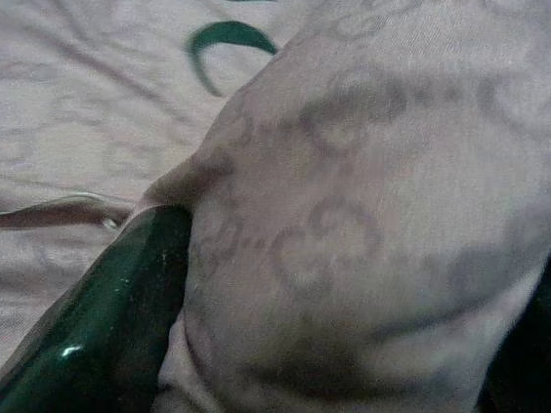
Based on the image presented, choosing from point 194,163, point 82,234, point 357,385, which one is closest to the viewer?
point 357,385

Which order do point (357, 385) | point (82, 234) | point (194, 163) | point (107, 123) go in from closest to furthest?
point (357, 385)
point (194, 163)
point (82, 234)
point (107, 123)

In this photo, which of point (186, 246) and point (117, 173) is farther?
point (117, 173)

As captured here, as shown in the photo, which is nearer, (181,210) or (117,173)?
(181,210)

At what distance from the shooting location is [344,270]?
53 mm

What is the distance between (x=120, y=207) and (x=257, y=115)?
5.1cm

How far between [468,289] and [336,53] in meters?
0.042

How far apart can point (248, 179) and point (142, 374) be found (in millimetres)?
37

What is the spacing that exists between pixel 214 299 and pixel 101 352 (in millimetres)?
18

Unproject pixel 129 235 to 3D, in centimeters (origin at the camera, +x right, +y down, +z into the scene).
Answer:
(-2.7, 0.5, 7.4)

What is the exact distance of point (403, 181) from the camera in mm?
54

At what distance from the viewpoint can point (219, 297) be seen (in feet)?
0.218

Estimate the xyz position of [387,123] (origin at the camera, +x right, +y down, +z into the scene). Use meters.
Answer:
(0.016, -0.012, 0.057)

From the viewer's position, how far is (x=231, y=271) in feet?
0.216

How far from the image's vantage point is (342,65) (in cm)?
6.3

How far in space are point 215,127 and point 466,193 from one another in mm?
47

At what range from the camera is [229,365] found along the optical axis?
0.205ft

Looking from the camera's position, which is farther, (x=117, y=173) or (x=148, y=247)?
(x=117, y=173)

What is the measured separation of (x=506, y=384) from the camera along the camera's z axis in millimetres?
64

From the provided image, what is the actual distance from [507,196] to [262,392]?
0.045m

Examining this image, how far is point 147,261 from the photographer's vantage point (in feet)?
0.217

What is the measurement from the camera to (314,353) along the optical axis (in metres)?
0.055

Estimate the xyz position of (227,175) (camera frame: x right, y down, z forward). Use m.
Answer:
(-0.009, -0.006, 0.071)
